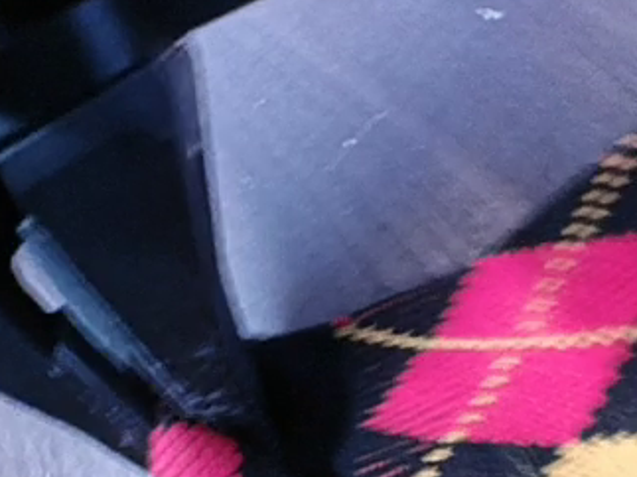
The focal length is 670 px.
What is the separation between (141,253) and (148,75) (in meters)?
0.024

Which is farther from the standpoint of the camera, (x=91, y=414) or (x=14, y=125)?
(x=91, y=414)

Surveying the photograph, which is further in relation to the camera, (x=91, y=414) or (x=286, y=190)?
(x=286, y=190)

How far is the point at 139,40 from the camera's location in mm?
72

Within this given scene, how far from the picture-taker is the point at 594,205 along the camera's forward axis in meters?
0.114

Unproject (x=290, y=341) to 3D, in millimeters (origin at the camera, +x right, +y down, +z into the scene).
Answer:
(-5, 21, 133)

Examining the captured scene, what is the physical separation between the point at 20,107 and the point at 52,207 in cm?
1.3

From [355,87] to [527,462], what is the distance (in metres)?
0.100

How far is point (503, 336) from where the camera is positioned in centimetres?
11.0

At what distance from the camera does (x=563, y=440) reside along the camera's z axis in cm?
9.7

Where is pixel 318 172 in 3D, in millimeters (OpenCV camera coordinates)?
(0, -16, 159)

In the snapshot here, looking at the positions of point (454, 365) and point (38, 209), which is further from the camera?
point (454, 365)

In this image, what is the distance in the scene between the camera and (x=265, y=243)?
158mm

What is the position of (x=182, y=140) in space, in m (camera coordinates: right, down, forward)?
(-0.016, -0.011, 0.077)

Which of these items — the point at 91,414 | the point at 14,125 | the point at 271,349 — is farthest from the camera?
the point at 271,349

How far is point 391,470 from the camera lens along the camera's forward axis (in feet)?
0.353

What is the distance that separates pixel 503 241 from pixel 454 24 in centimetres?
5.9

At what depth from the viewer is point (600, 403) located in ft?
0.318

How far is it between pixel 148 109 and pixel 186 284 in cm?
2.6

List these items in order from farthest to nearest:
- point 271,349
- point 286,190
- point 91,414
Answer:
point 286,190, point 271,349, point 91,414

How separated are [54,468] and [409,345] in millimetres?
110

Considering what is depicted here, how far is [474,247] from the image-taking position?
129 mm

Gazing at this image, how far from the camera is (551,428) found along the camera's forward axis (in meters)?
0.099
